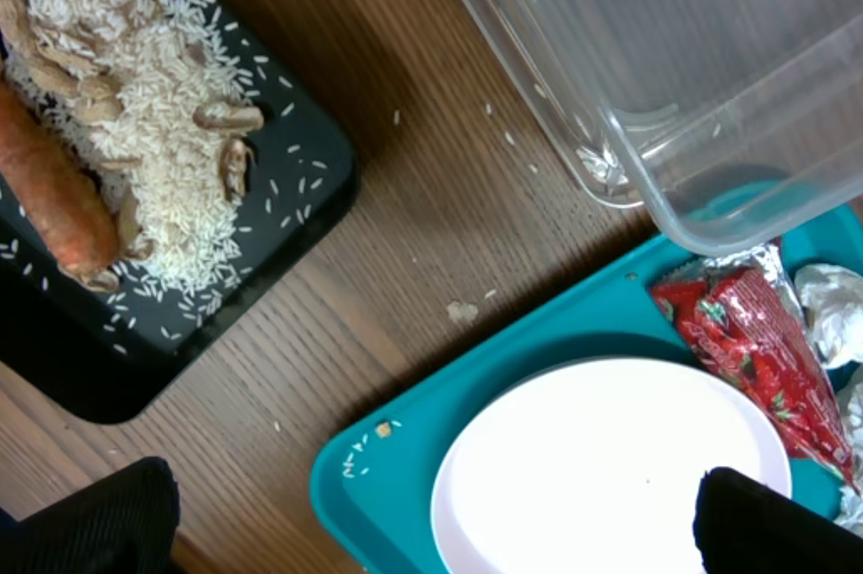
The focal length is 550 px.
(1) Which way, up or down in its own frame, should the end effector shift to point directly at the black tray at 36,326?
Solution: down
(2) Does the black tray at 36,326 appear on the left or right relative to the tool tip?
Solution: left
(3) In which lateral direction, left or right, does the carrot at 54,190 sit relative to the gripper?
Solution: left
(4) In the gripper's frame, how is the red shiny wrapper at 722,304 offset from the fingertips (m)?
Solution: right: 0.125 metres, down: 0.036 metres and forward: 0.142 metres
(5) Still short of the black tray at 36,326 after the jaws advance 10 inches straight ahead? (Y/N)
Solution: N
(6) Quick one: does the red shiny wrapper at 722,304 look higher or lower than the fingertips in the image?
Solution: higher
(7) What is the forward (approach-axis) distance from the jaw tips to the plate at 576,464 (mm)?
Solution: 154 millimetres
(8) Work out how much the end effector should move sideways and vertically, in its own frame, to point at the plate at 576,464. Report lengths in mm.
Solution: right: 75 millimetres and down: 140 millimetres
